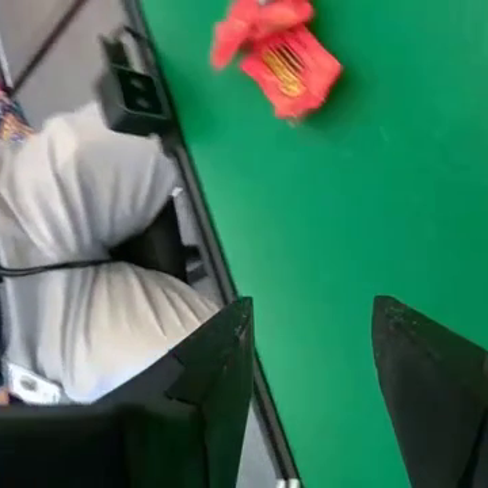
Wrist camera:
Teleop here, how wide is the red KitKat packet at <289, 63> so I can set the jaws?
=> 4.8 centimeters
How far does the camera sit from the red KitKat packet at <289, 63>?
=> 28.3 centimeters
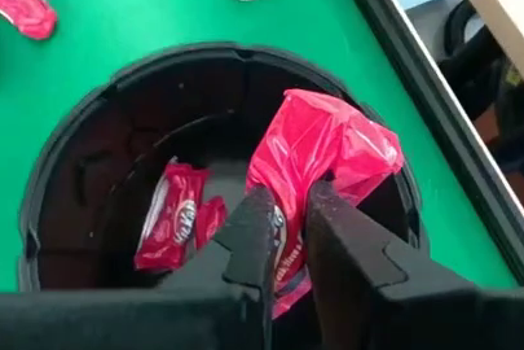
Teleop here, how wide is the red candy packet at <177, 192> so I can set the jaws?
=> 3.1 centimeters
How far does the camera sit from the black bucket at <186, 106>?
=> 25.1 centimeters
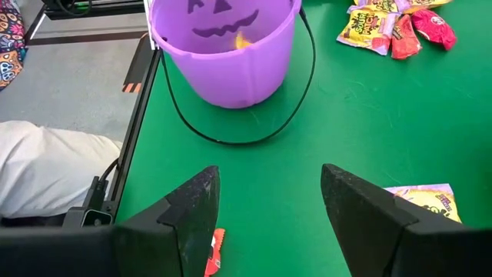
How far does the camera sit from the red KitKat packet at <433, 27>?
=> 36.7 centimeters
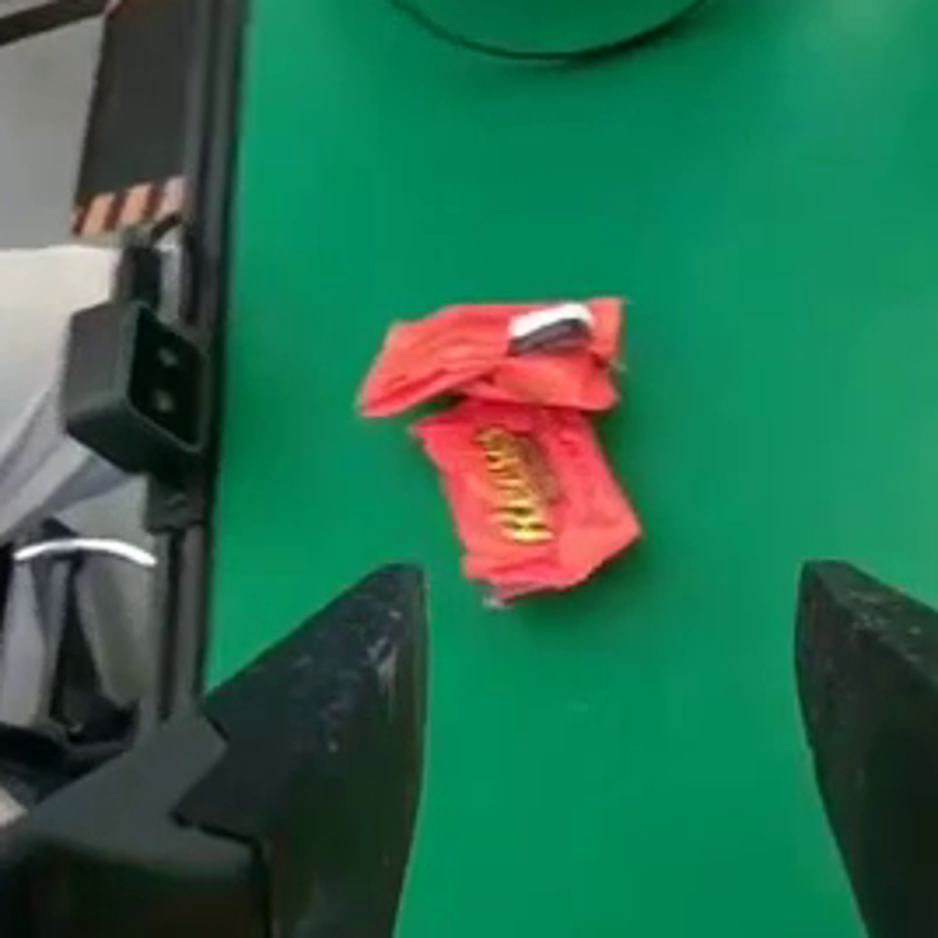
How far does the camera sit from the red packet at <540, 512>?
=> 33.5 centimeters
